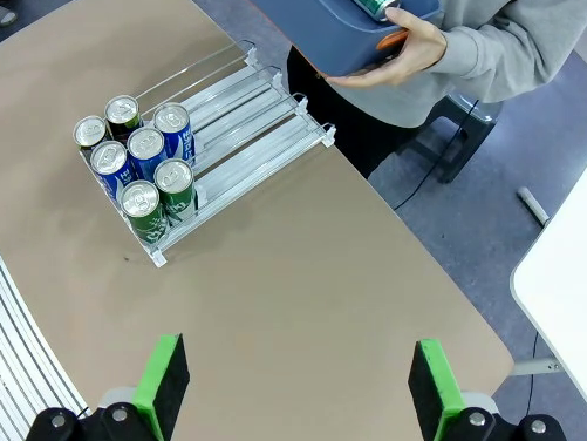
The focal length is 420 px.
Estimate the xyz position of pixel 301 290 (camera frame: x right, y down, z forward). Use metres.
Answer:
(0.013, 0.109, 0.654)

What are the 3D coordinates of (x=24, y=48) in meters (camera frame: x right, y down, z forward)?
(-0.589, -0.380, 0.738)

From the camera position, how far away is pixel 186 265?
0.640m

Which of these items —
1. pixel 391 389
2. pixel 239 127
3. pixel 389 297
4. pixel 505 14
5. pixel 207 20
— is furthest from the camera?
pixel 207 20

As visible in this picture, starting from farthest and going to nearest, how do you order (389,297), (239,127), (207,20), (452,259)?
(452,259)
(207,20)
(239,127)
(389,297)

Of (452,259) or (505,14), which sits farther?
(452,259)

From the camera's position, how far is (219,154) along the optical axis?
2.324 ft

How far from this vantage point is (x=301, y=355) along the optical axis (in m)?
0.618

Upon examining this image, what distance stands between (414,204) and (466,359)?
3.861 feet

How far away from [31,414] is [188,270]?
435mm

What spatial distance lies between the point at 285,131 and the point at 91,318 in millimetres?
455

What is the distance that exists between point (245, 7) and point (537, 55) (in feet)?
5.919

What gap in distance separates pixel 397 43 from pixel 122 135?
417 millimetres

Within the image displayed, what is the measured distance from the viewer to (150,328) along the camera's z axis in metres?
0.598

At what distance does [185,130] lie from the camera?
1.894 ft

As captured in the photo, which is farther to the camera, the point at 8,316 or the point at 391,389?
the point at 8,316

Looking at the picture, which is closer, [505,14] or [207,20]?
[505,14]

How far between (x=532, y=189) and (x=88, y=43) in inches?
79.37

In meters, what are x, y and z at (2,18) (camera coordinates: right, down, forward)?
(-1.577, -1.112, 1.717)

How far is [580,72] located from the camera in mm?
2361

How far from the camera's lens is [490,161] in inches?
75.42

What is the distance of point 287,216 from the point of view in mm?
692

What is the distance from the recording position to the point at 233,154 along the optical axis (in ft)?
2.348
